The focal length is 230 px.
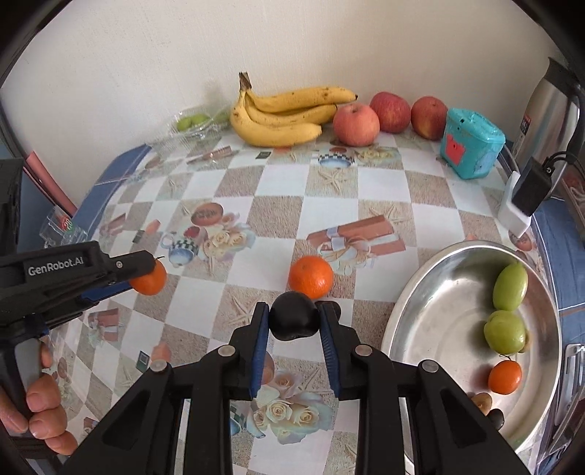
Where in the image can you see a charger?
(527,194)

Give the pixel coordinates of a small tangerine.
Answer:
(505,377)

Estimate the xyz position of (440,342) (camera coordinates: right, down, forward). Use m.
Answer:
(0.135, 0.082, 0.158)

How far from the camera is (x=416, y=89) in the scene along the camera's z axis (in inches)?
11.57

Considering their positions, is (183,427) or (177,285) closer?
(183,427)

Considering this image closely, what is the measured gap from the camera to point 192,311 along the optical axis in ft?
0.721

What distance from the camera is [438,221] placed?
0.217 metres

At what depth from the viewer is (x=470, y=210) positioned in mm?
216

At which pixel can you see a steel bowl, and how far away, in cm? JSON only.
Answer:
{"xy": [439, 292], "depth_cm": 17.6}

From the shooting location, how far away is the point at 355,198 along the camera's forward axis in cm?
25.4

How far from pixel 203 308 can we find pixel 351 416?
0.179 m

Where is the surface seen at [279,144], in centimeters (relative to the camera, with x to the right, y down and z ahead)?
(-1.9, -16.8, 32.2)

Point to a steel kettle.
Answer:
(548, 113)

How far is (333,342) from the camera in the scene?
85 mm

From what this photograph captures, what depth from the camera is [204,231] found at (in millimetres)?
273

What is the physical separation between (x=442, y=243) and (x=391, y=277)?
7.5 centimetres

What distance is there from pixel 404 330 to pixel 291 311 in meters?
0.111

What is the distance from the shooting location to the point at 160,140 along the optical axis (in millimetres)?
365

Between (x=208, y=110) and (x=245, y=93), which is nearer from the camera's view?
(x=245, y=93)

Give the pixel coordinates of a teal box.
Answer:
(472,143)

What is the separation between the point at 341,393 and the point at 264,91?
19.32 inches

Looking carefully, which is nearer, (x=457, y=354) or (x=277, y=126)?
(x=457, y=354)
